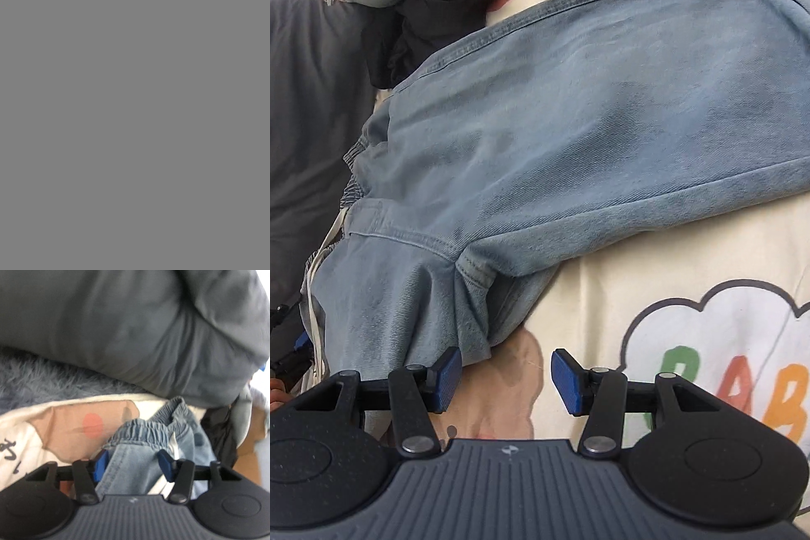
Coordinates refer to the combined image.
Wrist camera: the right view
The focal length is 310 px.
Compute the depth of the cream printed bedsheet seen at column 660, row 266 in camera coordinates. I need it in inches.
around 6.9 in
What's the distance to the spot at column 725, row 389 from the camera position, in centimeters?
around 14.0 cm
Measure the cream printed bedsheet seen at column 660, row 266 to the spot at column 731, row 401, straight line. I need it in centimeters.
around 9.1 cm
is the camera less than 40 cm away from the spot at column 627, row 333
yes
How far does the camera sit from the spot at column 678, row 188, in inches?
around 6.3 in
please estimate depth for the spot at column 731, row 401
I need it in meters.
around 0.136 m
